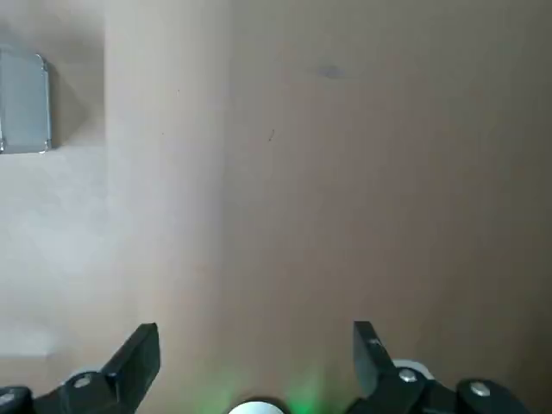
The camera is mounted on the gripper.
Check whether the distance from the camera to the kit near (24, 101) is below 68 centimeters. yes
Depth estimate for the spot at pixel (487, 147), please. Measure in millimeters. It's 606 millimeters away.
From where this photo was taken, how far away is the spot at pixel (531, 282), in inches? I'd say 26.1 inches.
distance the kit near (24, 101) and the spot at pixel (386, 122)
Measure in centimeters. I get 59.4 centimeters.
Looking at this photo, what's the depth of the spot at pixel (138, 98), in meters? 0.582 meters, roughly.
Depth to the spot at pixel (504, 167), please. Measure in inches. About 24.2 inches.
